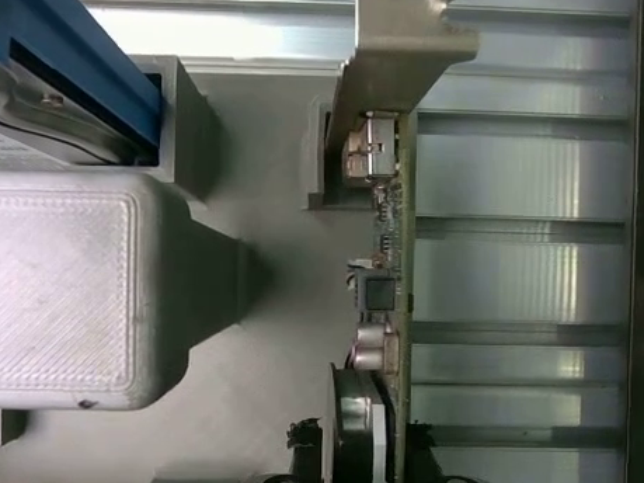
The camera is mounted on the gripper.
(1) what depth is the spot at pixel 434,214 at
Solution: 21.2 cm
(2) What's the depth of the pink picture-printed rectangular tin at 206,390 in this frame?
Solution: can't see any pink picture-printed rectangular tin
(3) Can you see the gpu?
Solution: yes
